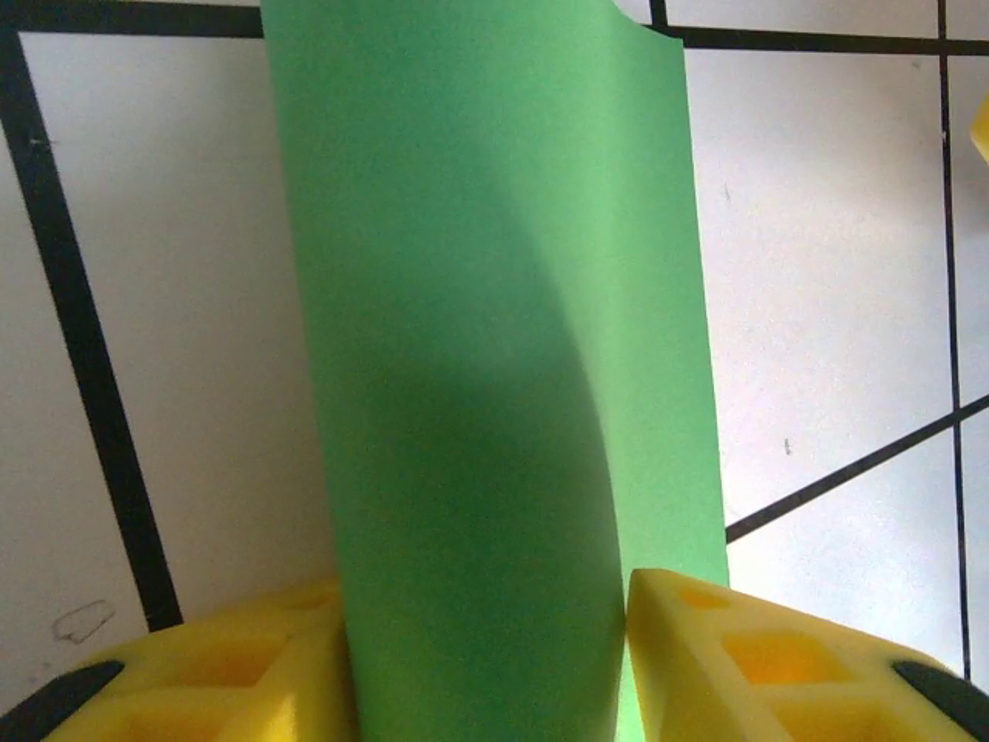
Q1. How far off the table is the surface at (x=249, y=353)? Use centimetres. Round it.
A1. Approx. 0 cm.

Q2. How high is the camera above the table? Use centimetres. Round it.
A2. Approx. 9 cm.

